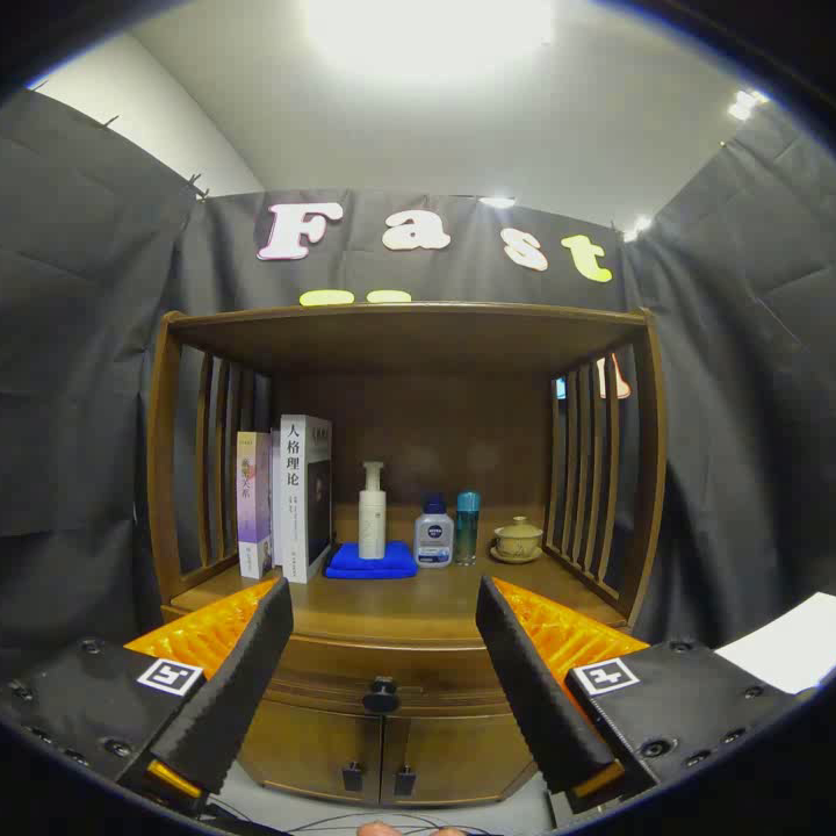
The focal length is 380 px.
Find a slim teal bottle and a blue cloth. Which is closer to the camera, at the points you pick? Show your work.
Slim teal bottle: at (468, 503), depth ≈ 57.7 cm
Blue cloth: at (350, 567), depth ≈ 51.9 cm
Comparison: 51.9 < 57.7
Closer: blue cloth
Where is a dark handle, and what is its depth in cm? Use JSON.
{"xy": [380, 700], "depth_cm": 29.8}
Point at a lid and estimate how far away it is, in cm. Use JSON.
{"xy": [519, 530], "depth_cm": 57.8}
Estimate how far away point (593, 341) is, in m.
0.408
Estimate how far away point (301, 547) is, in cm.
48.4
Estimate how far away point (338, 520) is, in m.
0.684
